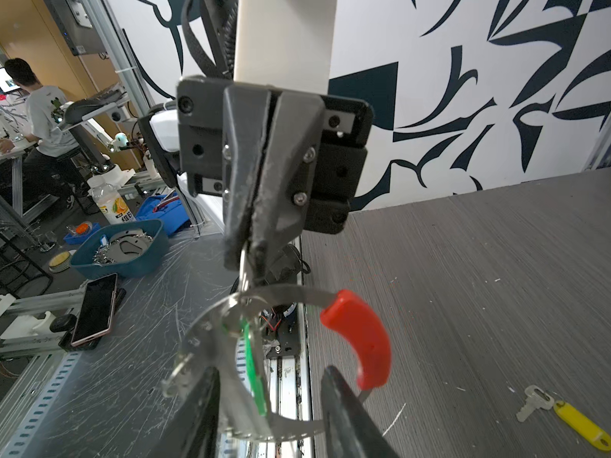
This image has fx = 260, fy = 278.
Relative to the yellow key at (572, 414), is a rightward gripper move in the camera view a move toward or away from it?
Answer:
toward
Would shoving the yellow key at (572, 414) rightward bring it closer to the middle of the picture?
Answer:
no
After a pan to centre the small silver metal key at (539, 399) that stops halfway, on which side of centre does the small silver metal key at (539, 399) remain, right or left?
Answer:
right
